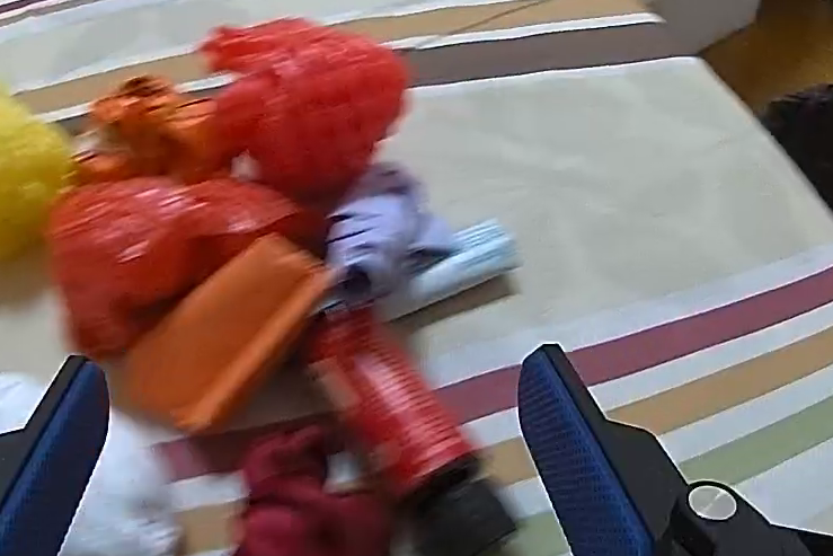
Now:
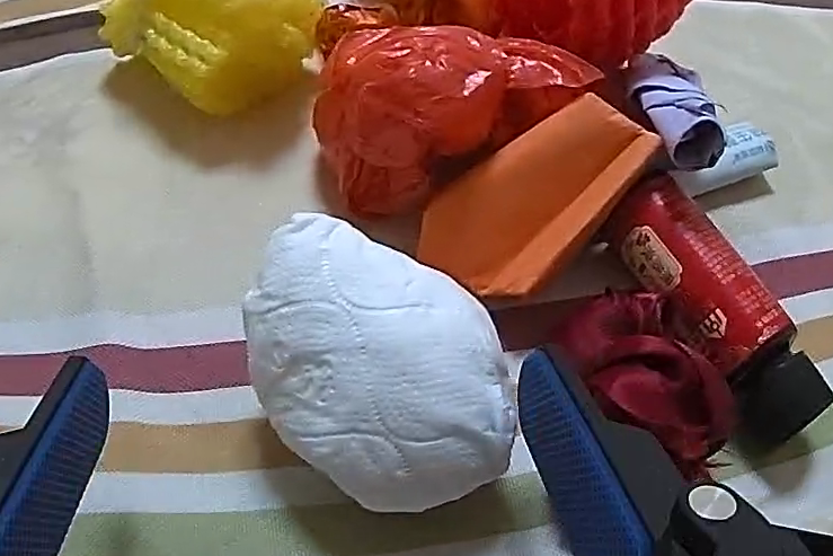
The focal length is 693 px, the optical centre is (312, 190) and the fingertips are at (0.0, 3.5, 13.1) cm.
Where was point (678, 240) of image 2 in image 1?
[355, 372]
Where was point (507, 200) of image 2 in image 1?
[196, 340]
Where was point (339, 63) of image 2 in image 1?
[52, 225]
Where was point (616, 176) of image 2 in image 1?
[281, 318]
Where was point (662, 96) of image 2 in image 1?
[348, 227]
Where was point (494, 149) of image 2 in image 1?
[188, 292]
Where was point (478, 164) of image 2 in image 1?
[175, 306]
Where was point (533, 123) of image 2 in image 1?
[221, 266]
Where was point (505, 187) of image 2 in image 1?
[195, 328]
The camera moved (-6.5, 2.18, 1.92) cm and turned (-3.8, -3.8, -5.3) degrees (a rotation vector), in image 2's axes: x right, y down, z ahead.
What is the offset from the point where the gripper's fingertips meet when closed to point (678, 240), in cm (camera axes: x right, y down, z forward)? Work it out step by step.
Match in image 1: (355, 372)
Lens distortion: too large to triangulate
Depth ~ 13.8 cm
Right of the camera ~ 8.1 cm
Down from the camera ~ 1.1 cm
From the fingertips = (right, down, depth) - fingertips = (8.1, 1.1, 13.8) - (0.0, 3.5, 13.1) = (8.1, -2.4, 0.7) cm
Would closing now pinch that exact spot? no
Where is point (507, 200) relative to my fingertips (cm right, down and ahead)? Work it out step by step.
Match in image 1: (196, 340)
Lens distortion: small
Corrected for the turn = (196, 340) rotated by (3.8, 3.8, 5.3) degrees = (233, 282)
Disparity in x = 233 - 507 = -274 px
Pixels from centre = 233 - 312 = -79 px
Depth = (focal length * move right - pixels from centre * move ahead) / disparity = (693 * (-6.5) - (-79) * 1.92) / (-274) = (-4504.5 - (-151.68)) / (-274) = -4352.82 / (-274) = 15.9 cm
Right of the camera = (x - centre x) * depth / focal length = (507 - 312) * 15.9 / 693 = 4.5 cm
Down from the camera = (y - centre y) * depth / focal length = (200 - 190) * 15.9 / 693 = 0.2 cm
From the fingertips = (right, down, depth) - fingertips = (4.5, 0.2, 15.9) - (0.0, 3.5, 13.1) = (4.5, -3.3, 2.8) cm
Would closing now pinch that exact spot? no
